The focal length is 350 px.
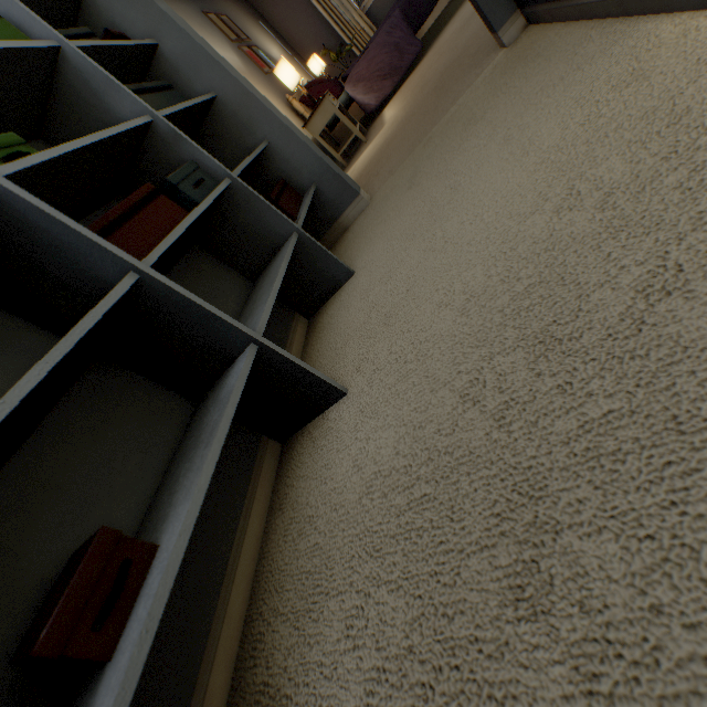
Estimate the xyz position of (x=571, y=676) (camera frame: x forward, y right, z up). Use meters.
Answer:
(0.36, 0.22, -0.33)

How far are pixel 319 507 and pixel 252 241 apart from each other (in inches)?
44.1

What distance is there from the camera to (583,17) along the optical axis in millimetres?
1117

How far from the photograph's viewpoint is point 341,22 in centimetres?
585

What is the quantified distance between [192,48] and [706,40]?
6.14 ft

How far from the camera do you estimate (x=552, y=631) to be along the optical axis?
15.5 inches

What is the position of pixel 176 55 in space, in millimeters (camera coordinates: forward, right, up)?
(1637, -821, 1378)

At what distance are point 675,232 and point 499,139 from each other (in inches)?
32.1

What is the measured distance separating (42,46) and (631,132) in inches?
61.7

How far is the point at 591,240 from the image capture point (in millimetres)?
641

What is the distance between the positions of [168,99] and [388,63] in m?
2.83

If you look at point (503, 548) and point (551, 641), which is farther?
point (503, 548)

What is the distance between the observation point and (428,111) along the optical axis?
2.13 metres

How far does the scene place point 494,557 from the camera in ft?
1.59

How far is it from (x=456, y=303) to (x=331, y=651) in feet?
2.44

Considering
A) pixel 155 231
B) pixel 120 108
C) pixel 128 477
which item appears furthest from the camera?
pixel 120 108

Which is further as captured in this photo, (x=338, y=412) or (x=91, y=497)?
(x=338, y=412)

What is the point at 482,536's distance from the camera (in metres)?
0.51

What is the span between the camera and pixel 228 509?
0.98 m

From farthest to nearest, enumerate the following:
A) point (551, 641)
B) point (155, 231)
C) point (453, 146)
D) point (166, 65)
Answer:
point (166, 65)
point (453, 146)
point (155, 231)
point (551, 641)

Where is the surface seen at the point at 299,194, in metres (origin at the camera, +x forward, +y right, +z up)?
(1.96, -0.30, 0.88)

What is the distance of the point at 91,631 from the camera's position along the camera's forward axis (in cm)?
51
